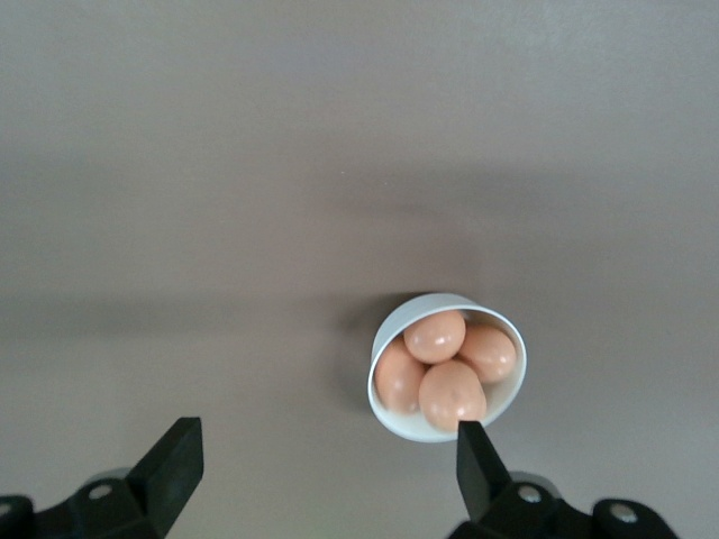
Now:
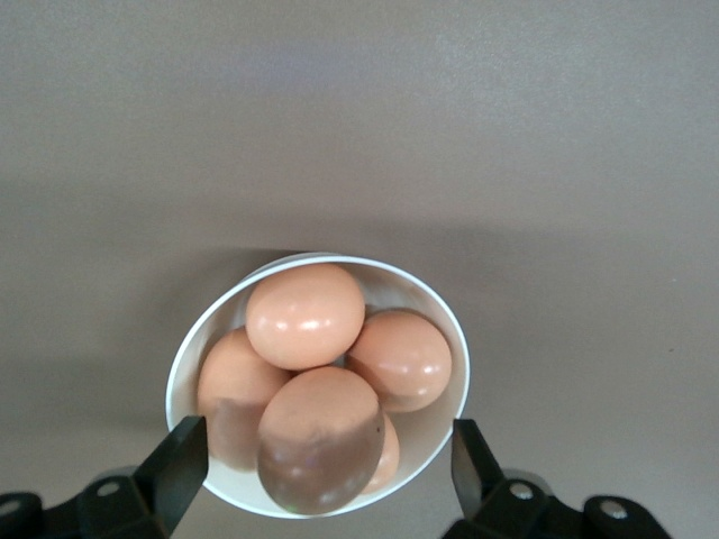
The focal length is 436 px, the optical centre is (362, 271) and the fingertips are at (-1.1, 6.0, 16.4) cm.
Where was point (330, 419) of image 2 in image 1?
[457, 388]
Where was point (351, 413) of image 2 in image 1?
[466, 385]
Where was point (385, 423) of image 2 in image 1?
[480, 388]
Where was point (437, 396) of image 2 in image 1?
[508, 373]
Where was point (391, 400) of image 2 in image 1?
[483, 376]
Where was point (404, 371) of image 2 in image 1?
[490, 361]
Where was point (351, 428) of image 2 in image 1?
[468, 392]
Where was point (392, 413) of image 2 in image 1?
[483, 382]
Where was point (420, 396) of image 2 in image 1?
[499, 374]
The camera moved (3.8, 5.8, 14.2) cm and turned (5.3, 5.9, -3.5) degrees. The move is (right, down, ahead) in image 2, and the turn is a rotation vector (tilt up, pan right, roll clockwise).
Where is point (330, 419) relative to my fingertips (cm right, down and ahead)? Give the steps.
Same point in image 1: (457, 388)
Lens distortion: small
Without the rotation = (457, 388) rotated by (-5.3, -5.9, 3.5) degrees = (404, 435)
Shift in x = 404 - 330 = 74 px
Pixels from centre = 404 - 362 = 42 px
Depth = (focal length × move right - pixels from centre × move ahead) / shift = (436 × 3.8 - 42 × 14.2) / 74 = (1656.8 - 596.4) / 74 = 1060.4 / 74 = 14.3 cm
Right of the camera = (x - centre x) × depth / focal length = (330 - 362) × 14.3 / 436 = -1.0 cm
Down from the camera = (y - centre y) × depth / focal length = (419 - 271) × 14.3 / 436 = 4.9 cm
From the fingertips = (right, down, depth) - fingertips = (-1.0, 4.9, 14.3) - (-1.1, 6.0, 16.4) = (0.1, -1.1, -2.1) cm
Would closing now pinch that exact spot? maybe
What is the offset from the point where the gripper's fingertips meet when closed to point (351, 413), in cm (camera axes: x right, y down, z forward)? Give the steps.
Same point in image 1: (466, 385)
Lens distortion: small
Without the rotation = (466, 385) rotated by (-5.3, -5.9, 3.5) degrees = (413, 432)
Shift in x = 413 - 351 = 62 px
Pixels from centre = 413 - 362 = 51 px
Depth = (focal length × move right - pixels from centre × move ahead) / shift = (436 × 3.8 - 51 × 14.2) / 62 = (1656.8 - 724.2) / 62 = 932.6 / 62 = 15.0 cm
Right of the camera = (x - centre x) × depth / focal length = (351 - 362) × 15.0 / 436 = -0.4 cm
Down from the camera = (y - centre y) × depth / focal length = (413 - 271) × 15.0 / 436 = 4.9 cm
From the fingertips = (right, down, depth) - fingertips = (-0.4, 4.9, 15.0) - (-1.1, 6.0, 16.4) = (0.7, -1.1, -1.4) cm
Would closing now pinch that exact spot? maybe
